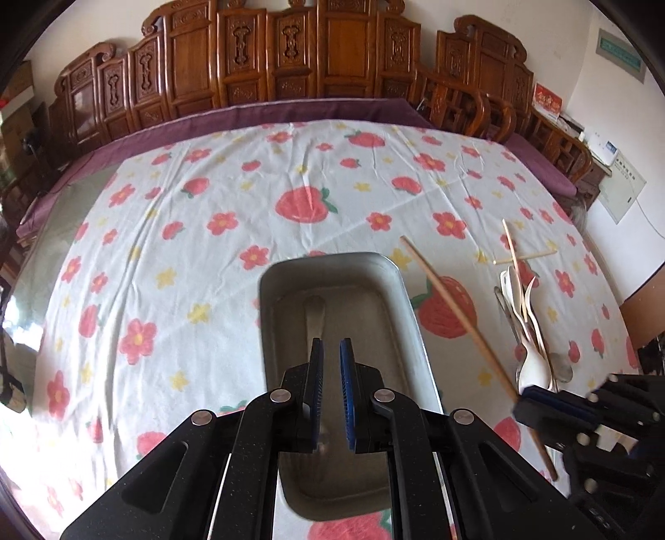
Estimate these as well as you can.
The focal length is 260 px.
> how far away is the spot at (236, 363) from the camera in this shot
Answer in a sentence.
I'd estimate 0.221 m.
> Range to the spot at (367, 161)? Tell me briefly.
Approximately 0.416 m.
> I'd like the distance from the camera to the spot at (411, 185). Tell me briefly.
0.384 m, roughly.
> depth of the spot at (259, 318)
Tell me briefly.
0.188 m.
